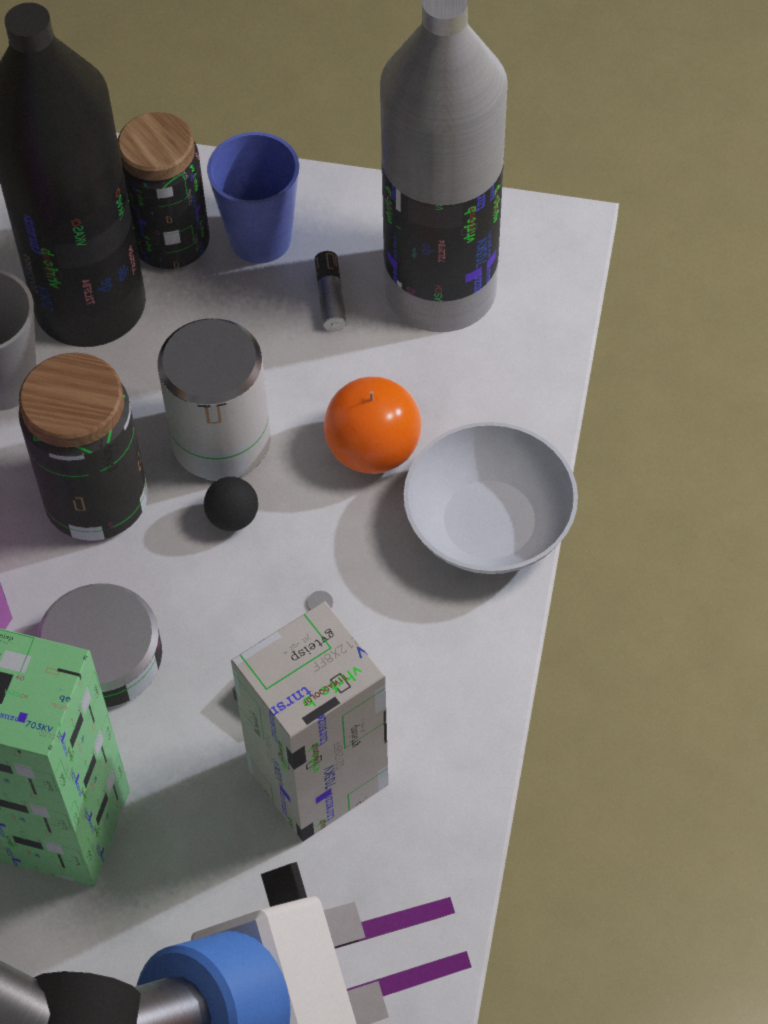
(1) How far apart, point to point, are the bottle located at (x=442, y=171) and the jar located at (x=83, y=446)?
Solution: ~0.31 m
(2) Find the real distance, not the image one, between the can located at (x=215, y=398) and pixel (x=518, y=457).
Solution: 0.23 m or so.
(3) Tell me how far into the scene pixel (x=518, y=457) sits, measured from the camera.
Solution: 1.58 m, roughly.
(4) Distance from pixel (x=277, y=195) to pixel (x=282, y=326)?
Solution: I'd say 0.10 m.
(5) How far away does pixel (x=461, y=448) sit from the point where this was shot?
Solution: It's roughly 1.58 m from the lens.
